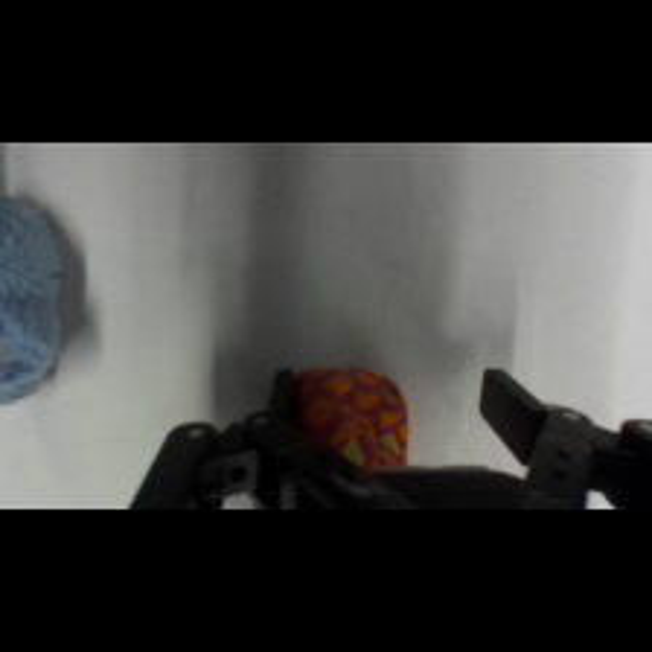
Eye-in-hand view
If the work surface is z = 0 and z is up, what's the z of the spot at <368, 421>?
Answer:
It's 1.8 in up.
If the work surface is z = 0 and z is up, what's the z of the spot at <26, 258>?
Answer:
It's 1.1 in up.
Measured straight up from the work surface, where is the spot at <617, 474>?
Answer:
Its height is 3.3 in.
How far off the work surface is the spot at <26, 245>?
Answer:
Its height is 1.0 in.
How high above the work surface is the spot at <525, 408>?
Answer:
It's 2.5 in up.
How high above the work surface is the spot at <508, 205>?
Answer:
Its height is 0.0 in.
